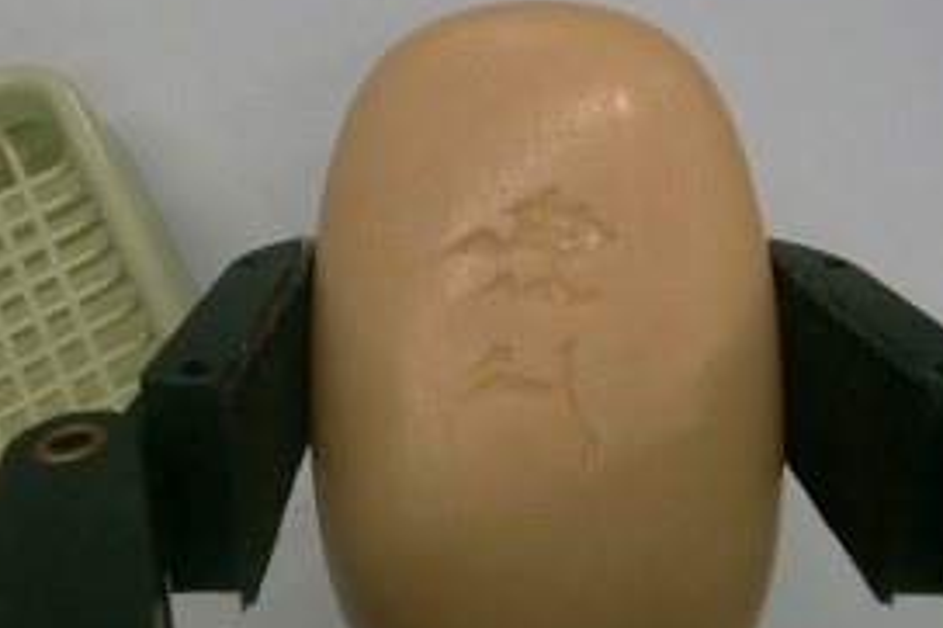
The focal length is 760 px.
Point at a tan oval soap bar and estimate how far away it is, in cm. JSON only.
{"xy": [549, 362], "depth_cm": 7.7}
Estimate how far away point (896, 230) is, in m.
0.21
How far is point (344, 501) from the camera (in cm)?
8.0
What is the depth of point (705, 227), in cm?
8.2
